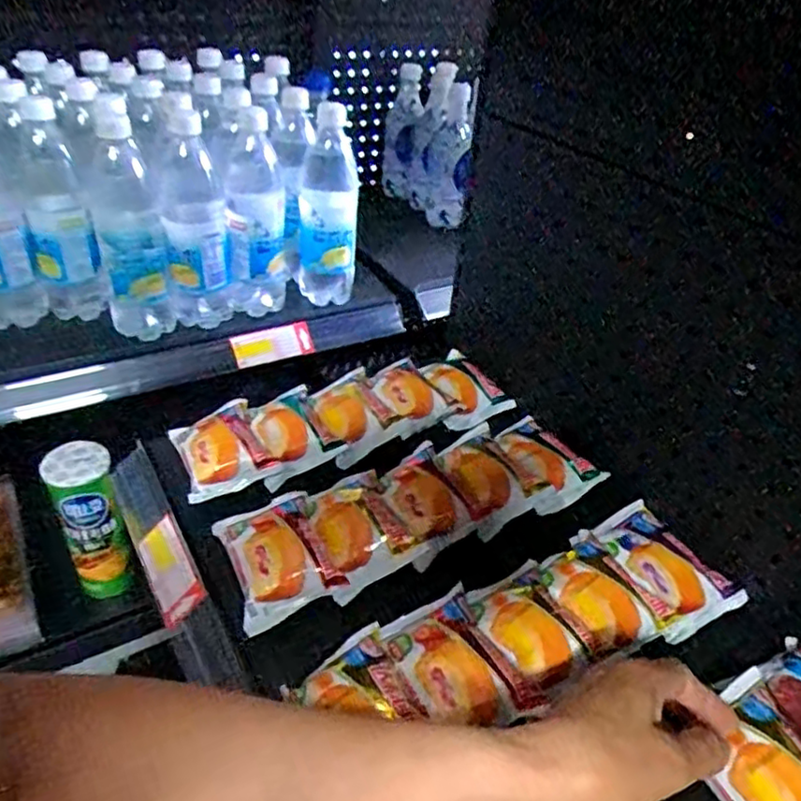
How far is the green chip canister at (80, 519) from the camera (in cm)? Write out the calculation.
Edges: (67, 443), (118, 596)
Real size ≈ 19.9 cm
Size in pixels = √((118 - 67)² + (596 - 443)²) = 161 px
Focal length ≈ 650 px
Distance = focal length × real size / size in pixels = 650 × 19.9 / 161 = 80.3 cm
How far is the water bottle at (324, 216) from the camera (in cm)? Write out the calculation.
Edges: (334, 101), (322, 307)
Real size ≈ 25.2 cm
Size in pixels = √((334 - 322)² + (307 - 101)²) = 206 px
Distance = focal length × real size / size in pixels = 650 × 25.2 / 206 = 79.5 cm
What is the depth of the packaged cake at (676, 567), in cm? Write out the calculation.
Edges: (625, 506), (708, 624)
Real size ≈ 11.6 cm
Size in pixels = √((708 - 625)² + (624 - 506)²) = 144 px
Distance = focal length × real size / size in pixels = 650 × 11.6 / 144 = 52.4 cm
